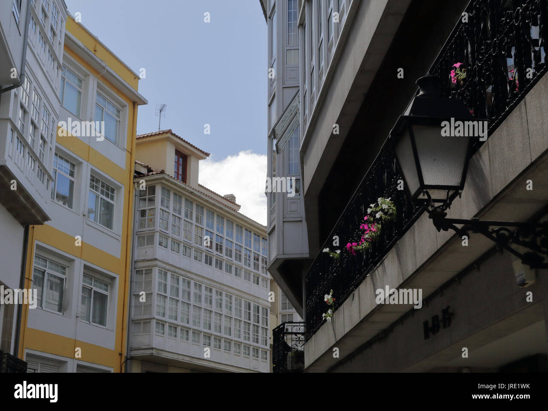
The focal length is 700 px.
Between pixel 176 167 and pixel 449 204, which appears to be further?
pixel 176 167

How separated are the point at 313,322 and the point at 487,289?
23.2 feet

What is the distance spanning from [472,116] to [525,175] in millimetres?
748

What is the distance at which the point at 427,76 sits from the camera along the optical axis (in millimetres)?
4530

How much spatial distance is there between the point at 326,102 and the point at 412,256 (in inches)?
194

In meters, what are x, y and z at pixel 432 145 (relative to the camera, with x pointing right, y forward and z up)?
(0.92, 4.02, 0.35)

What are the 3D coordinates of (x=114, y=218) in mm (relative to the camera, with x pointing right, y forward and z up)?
(-5871, 25562, -466)

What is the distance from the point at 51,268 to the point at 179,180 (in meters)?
13.3

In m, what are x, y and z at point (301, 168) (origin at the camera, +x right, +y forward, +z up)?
(0.52, 13.17, 0.69)

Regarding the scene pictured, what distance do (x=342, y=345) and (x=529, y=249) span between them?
570 centimetres

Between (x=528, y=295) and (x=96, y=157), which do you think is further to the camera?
(x=96, y=157)

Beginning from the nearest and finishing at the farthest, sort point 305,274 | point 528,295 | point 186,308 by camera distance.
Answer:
point 528,295, point 305,274, point 186,308

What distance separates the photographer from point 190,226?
107 feet

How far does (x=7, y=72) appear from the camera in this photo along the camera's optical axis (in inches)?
615

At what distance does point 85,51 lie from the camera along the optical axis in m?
24.0

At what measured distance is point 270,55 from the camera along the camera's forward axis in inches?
748

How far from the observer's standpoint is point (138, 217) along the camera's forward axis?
30936mm

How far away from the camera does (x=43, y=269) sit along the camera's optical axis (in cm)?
2112

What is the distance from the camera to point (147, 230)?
30.4 metres

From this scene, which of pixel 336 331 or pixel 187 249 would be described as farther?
pixel 187 249

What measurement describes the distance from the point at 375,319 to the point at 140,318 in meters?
22.4

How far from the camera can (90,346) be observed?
75.2 ft

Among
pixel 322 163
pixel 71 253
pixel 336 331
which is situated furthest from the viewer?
pixel 71 253
